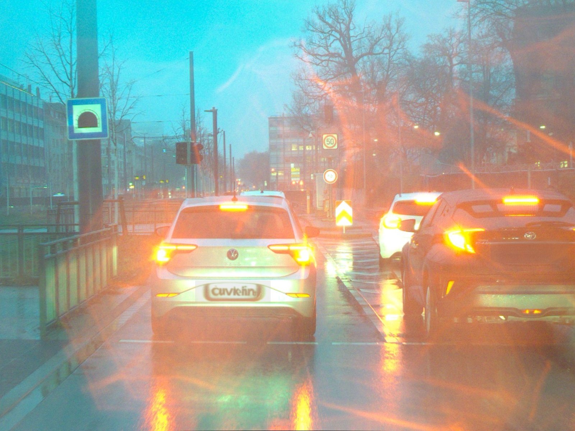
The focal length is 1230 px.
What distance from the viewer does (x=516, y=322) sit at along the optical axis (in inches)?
454

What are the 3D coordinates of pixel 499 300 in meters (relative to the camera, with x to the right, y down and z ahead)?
(1.94, 0.77, 11.28)

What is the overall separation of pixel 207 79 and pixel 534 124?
7.54m

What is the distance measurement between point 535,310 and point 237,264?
9.43ft

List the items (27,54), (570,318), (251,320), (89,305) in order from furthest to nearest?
(27,54)
(89,305)
(251,320)
(570,318)

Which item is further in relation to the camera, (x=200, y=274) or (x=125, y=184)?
(x=125, y=184)

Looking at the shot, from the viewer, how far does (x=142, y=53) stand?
1777cm

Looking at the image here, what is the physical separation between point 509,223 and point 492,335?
1.04 metres

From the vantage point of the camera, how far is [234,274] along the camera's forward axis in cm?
1203

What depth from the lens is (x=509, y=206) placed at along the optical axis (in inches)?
447

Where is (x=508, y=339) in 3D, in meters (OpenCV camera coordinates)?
(2.02, 1.13, 11.29)

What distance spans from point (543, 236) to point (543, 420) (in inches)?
65.2

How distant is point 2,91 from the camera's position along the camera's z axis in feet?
57.7

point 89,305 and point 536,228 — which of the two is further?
point 89,305

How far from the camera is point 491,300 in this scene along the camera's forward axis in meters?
11.3

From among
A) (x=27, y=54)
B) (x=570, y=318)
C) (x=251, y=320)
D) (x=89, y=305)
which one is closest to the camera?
(x=570, y=318)

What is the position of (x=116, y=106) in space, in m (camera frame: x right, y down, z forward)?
(-2.49, -1.57, 17.86)

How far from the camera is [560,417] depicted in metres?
11.1

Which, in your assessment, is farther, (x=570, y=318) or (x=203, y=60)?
(x=203, y=60)

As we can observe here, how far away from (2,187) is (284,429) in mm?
7356

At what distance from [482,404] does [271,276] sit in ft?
7.78

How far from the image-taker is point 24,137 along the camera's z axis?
17.7m

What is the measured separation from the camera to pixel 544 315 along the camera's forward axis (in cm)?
1125
